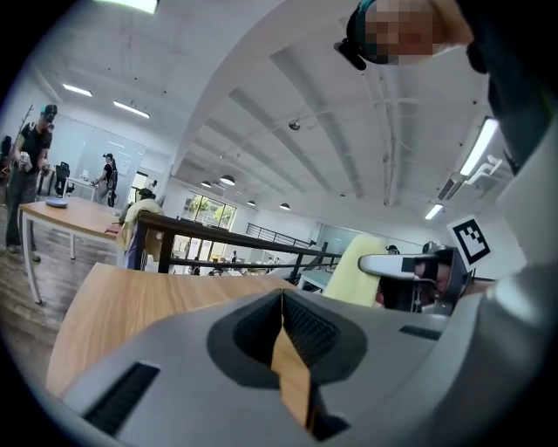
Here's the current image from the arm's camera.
Which lies at a shorter distance from the camera: the surface at (338, 114) or the surface at (330, 217)?
=> surface at (338, 114)
Please tell me the depth of the surface at (176, 147) as seen from the camera. In meters, please. Roughly is fine.
=> 3.3
Estimate the distance from the camera to the surface at (357, 147). In meters, please. Roughly is fine.
=> 2.7
Could you estimate how far the surface at (302, 189) is from the camera, in meters? Roughly is fine.
=> 6.3
Is the surface at (389, 182) at a shallower depth than the surface at (262, 148)?
=> Yes
Roughly how far is the surface at (262, 148) from the surface at (302, 189) in the actual scene, in meters? Roughly is fine.
=> 3.0
